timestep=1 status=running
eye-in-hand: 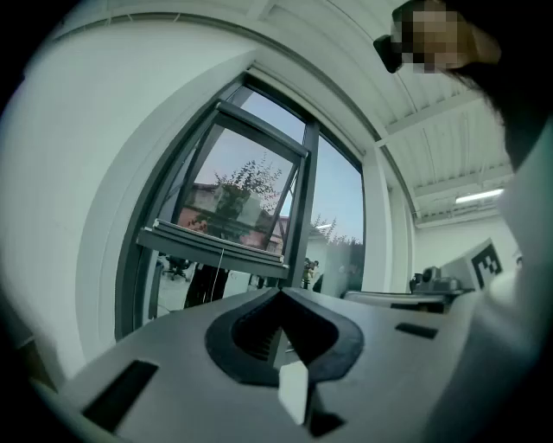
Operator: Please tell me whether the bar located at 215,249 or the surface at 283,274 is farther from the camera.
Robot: The surface at 283,274.
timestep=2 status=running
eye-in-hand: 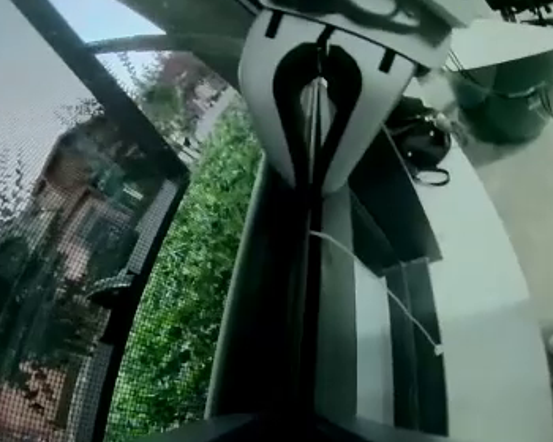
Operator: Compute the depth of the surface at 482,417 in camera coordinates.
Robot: 0.366 m.
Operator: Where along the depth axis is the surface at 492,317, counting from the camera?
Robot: 0.514 m.
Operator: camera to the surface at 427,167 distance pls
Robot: 0.956 m.
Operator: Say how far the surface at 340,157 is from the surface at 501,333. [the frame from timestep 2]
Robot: 0.763 m.
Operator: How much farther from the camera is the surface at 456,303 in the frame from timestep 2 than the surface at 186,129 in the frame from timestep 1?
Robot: 0.116 m.
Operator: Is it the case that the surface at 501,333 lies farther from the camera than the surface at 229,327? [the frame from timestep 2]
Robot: Yes.
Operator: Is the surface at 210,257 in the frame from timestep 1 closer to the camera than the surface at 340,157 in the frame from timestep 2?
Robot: No.
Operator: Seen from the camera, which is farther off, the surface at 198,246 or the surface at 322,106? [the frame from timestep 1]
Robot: The surface at 322,106.
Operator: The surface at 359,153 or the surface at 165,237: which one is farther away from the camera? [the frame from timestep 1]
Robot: The surface at 359,153.
